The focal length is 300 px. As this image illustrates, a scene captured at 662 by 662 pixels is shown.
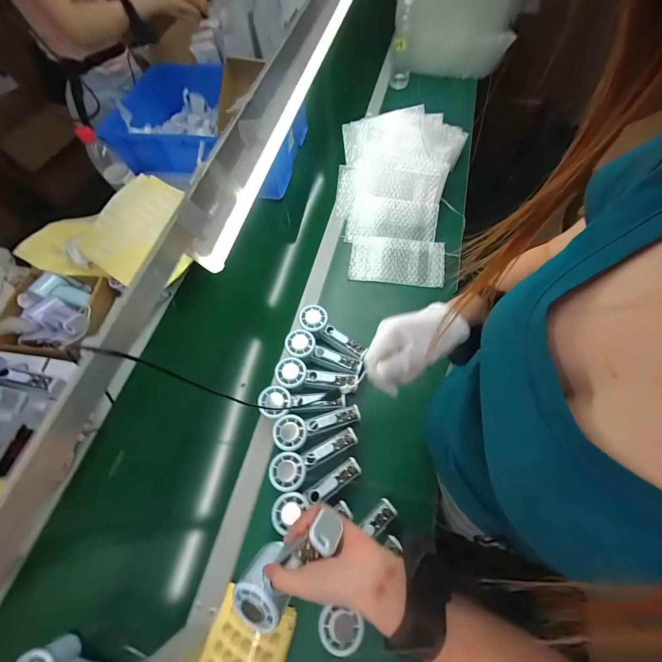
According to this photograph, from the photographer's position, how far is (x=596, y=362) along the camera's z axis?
0.187 metres

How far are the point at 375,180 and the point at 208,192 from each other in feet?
1.830

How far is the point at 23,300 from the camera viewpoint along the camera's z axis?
2.145ft

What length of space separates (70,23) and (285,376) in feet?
3.611

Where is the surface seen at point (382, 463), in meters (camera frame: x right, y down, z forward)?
(0.097, 0.252, 0.569)

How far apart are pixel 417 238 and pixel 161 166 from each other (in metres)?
0.728

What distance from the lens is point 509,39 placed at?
3.035 feet

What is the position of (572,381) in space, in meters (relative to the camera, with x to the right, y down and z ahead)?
(0.163, 0.034, 0.202)

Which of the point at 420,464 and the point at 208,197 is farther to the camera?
the point at 420,464

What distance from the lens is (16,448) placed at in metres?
0.458

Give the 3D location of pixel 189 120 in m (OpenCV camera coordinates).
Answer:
(-0.436, -0.648, 0.924)

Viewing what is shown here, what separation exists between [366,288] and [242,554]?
55.8 centimetres

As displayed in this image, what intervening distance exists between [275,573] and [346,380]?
0.320m

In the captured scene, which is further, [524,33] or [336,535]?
[524,33]

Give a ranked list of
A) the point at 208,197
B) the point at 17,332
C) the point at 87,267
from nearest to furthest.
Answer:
the point at 208,197, the point at 17,332, the point at 87,267

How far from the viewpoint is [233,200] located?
30.6cm

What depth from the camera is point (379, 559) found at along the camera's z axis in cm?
26.9

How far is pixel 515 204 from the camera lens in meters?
1.154

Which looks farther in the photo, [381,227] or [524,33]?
[524,33]

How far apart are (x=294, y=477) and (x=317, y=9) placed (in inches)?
27.28

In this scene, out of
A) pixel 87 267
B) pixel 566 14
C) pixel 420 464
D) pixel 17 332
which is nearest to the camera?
pixel 420 464

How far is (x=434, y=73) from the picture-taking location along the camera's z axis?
101.3 centimetres

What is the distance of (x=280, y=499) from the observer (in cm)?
46.3
